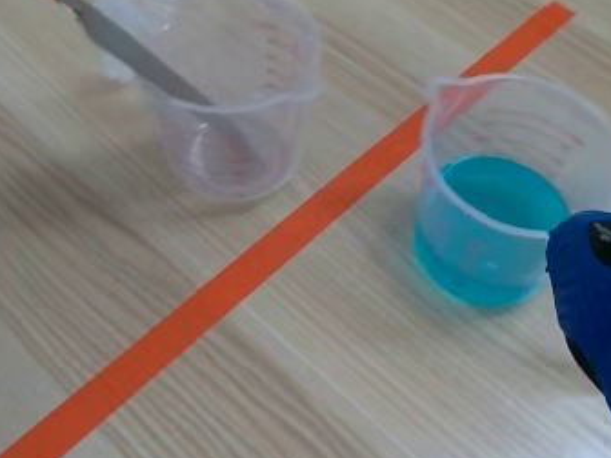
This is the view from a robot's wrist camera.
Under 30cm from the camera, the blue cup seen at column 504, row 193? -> No
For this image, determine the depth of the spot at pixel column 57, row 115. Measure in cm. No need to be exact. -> I'd say 43cm.
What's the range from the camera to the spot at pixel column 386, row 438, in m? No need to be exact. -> 0.33m from the camera.
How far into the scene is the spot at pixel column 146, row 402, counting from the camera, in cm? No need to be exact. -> The spot at pixel column 146, row 402 sits about 33cm away.
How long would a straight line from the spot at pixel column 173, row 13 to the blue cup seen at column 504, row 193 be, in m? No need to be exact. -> Looks like 0.20m.
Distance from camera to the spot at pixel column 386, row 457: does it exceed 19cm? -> Yes
